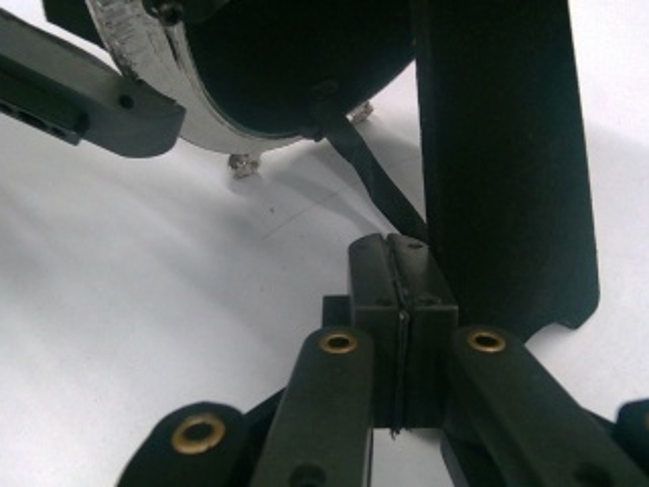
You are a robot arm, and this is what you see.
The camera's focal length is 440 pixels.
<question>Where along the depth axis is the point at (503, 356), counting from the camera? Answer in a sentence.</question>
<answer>The distance between the lens and the point at (503, 356) is 6.3 centimeters.</answer>
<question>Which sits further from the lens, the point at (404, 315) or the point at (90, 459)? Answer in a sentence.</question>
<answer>In terms of distance to the camera, between the point at (90, 459) and the point at (404, 315) the larger belongs to the point at (90, 459).</answer>
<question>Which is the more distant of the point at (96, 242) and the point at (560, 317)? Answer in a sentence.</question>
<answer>Between the point at (560, 317) and the point at (96, 242), the one that lies farther from the camera is the point at (96, 242).</answer>
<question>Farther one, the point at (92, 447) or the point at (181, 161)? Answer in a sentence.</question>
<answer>Of the two, the point at (92, 447) and the point at (181, 161), the farther is the point at (181, 161).</answer>
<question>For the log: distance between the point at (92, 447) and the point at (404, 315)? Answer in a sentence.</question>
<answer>In the real scene, the point at (92, 447) and the point at (404, 315) are separated by 9.3 centimeters, point to point.</answer>
